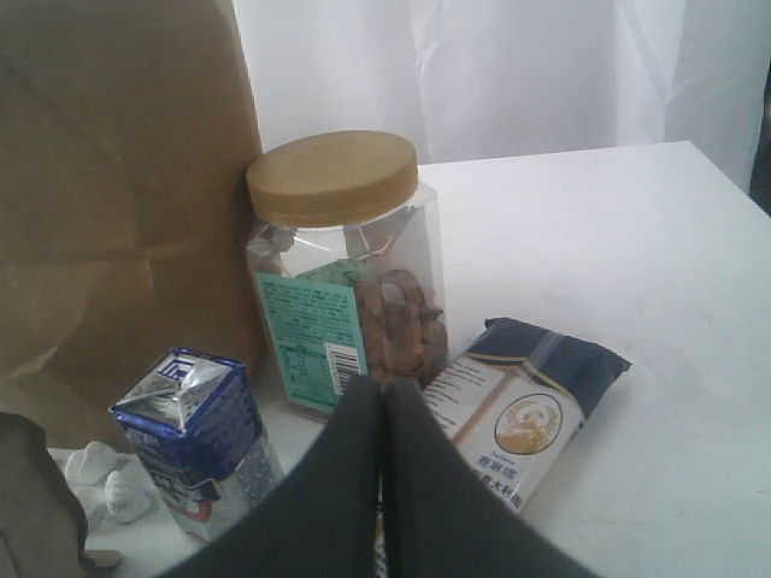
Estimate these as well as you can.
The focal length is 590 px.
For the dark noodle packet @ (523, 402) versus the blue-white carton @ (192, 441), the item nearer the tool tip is the blue-white carton.
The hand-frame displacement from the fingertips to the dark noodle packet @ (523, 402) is 0.083 metres to the right, 0.123 metres down and 0.192 metres forward.
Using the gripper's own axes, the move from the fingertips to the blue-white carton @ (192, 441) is 0.081 metres to the left, 0.089 metres down and 0.113 metres forward.
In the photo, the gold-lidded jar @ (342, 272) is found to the left of the gripper.
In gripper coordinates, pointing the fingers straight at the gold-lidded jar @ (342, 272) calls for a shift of 0.020 metres to the left and 0.045 metres down.
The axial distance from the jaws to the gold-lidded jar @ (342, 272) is 0.199 metres.
